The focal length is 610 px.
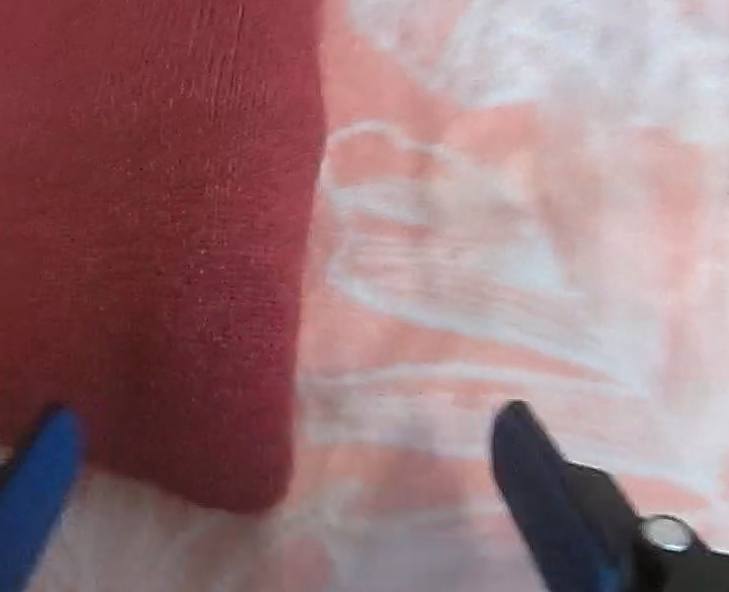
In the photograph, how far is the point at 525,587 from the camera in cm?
13.5

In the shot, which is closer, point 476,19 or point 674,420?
point 674,420

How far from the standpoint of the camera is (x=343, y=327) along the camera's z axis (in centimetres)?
16.2

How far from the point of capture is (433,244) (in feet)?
0.526

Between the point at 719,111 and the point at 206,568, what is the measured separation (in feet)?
0.639

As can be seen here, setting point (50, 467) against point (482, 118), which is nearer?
point (50, 467)

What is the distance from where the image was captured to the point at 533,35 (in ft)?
0.542

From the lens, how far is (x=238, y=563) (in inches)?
6.15

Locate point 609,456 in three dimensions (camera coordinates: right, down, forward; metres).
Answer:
(0.061, 0.040, 0.137)

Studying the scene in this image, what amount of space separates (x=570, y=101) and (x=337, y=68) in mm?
71

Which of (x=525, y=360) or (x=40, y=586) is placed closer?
(x=525, y=360)

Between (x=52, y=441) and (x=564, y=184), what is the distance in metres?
0.135

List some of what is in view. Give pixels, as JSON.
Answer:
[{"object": "dark red sweater", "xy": [106, 121]}]

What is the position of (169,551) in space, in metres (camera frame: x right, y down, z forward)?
(-0.056, 0.077, 0.163)

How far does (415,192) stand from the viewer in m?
0.164

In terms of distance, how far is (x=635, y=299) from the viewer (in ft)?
0.470

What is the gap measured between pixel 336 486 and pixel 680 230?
112 mm

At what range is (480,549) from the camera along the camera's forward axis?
14.0cm
